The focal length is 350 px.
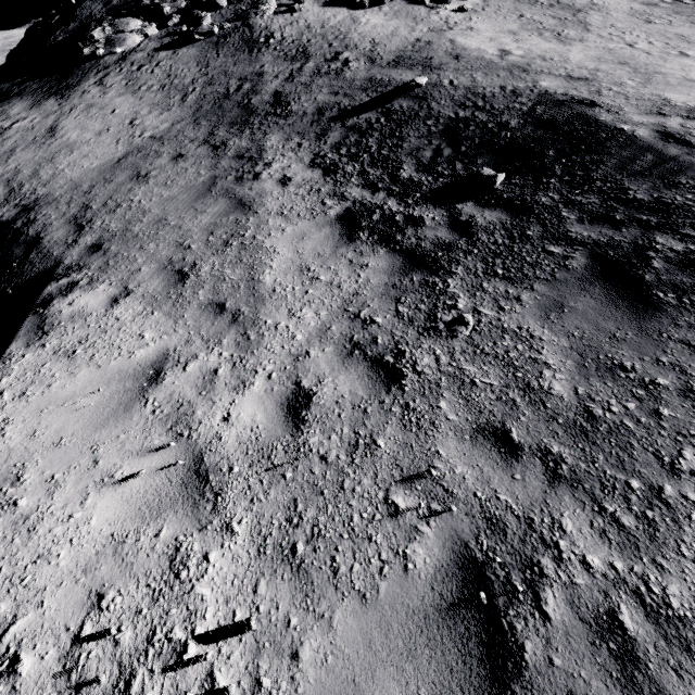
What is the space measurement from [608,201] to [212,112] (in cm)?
1170

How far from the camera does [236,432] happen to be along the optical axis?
3545 mm

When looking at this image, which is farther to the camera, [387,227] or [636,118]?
[636,118]

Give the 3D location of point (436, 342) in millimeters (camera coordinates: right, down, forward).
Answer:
(1028, -57, 4035)

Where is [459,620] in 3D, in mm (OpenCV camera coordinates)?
(725, 1761, 2240)

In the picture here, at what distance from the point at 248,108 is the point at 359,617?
43.3 feet

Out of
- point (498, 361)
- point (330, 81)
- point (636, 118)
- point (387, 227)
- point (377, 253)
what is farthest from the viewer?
point (330, 81)

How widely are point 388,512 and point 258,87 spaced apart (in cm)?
1395

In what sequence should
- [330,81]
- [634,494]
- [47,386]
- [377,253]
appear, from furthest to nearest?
1. [330,81]
2. [377,253]
3. [47,386]
4. [634,494]

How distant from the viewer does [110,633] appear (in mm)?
2299

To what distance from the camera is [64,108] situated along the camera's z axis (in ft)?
41.2

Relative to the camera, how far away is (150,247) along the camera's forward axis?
6.77 metres

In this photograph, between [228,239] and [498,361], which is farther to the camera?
[228,239]

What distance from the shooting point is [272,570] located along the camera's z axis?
8.60ft

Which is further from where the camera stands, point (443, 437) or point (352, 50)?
point (352, 50)

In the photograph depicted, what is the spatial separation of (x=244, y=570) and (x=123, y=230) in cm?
759

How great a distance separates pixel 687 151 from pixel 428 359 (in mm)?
6119

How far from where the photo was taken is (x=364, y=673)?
2.13m

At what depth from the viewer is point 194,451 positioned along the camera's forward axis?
3.39 m

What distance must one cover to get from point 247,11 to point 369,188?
15.0 metres

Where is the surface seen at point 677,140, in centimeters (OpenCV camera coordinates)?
(575, -361, 606)

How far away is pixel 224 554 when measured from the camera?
8.92 ft

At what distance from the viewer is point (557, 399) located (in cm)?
325
